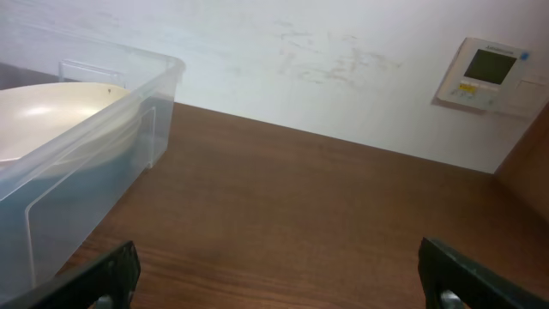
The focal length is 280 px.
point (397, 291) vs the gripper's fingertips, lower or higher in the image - Lower
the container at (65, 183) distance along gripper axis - 113 millimeters
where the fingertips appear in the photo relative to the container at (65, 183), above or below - Below
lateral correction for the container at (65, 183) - Left
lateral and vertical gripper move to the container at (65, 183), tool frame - Left: 162 millimeters, down: 39 millimeters
